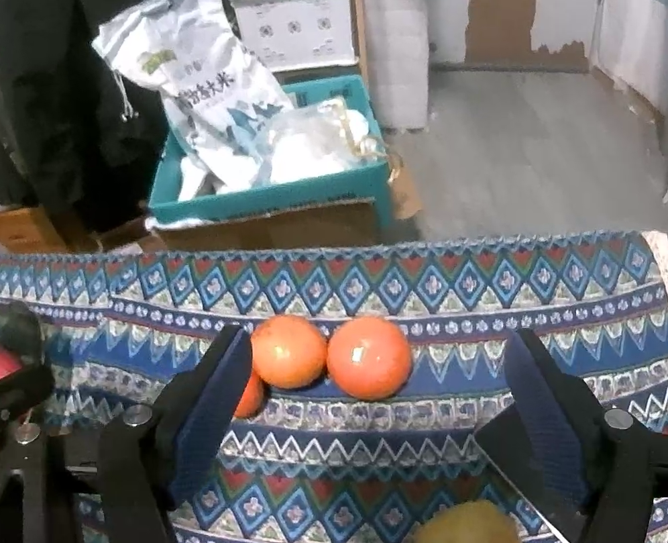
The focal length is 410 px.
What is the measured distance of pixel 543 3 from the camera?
121.4 cm

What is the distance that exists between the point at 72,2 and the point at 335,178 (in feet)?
1.74

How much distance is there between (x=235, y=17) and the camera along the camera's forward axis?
2.106 feet

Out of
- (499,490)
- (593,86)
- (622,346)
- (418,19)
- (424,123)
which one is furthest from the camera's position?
(593,86)

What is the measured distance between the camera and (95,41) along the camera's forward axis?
0.46 meters

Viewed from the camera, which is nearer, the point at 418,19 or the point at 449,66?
the point at 418,19

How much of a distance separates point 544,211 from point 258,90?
0.74 meters

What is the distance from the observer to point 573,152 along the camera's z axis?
3.524ft

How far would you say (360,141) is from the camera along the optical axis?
0.52m

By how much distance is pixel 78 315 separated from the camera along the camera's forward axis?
0.43 metres

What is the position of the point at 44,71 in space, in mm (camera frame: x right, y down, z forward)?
(-479, -299, 488)

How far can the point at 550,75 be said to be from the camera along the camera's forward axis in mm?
1395

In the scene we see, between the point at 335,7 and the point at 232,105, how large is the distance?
25.9 cm

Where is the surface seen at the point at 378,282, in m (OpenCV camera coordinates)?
(0.042, 0.011, 0.387)

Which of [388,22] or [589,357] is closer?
[589,357]

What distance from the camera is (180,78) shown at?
1.757ft

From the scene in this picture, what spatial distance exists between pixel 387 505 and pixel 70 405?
0.978ft

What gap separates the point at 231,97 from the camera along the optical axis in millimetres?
608

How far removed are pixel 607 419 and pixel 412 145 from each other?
1190 mm

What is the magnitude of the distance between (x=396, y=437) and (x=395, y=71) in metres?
1.02

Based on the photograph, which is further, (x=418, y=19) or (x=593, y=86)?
(x=593, y=86)

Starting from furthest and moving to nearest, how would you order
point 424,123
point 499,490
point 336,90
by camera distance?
point 424,123 > point 336,90 > point 499,490

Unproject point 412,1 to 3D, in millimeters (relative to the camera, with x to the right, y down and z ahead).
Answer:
(190, -695, 891)
